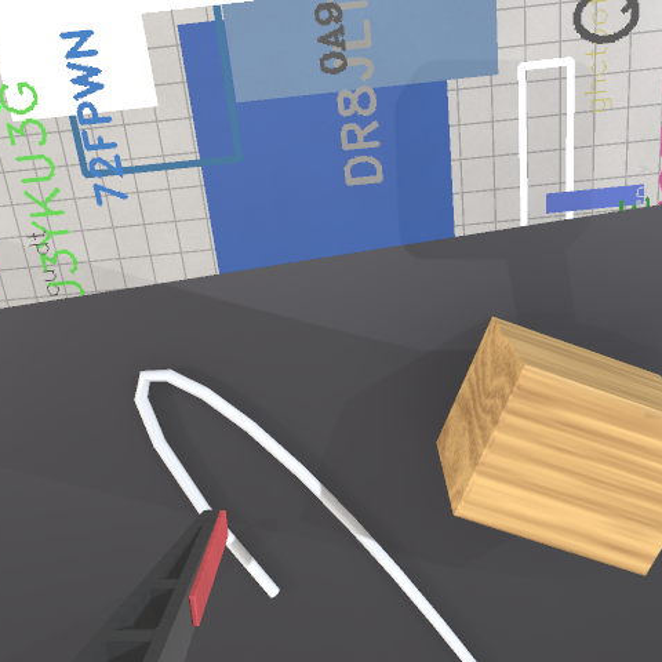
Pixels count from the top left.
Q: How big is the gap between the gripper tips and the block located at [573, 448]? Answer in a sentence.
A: I'd put it at 0.052 m.
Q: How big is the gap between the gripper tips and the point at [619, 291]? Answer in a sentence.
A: I'd put it at 0.100 m.
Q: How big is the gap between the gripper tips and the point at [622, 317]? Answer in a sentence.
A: I'd put it at 0.099 m.
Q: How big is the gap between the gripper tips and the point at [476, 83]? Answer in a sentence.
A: I'd put it at 0.111 m.
